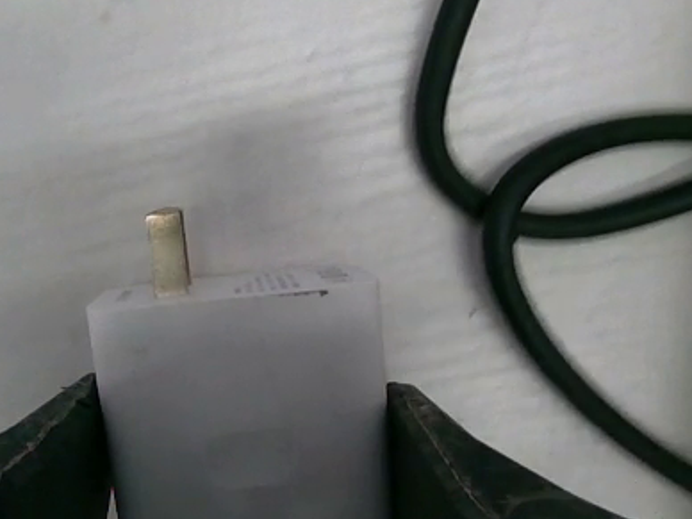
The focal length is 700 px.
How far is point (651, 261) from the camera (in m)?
0.154
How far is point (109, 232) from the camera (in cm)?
15.1
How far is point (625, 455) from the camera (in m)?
0.163
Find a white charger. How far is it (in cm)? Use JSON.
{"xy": [243, 384], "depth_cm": 12.6}
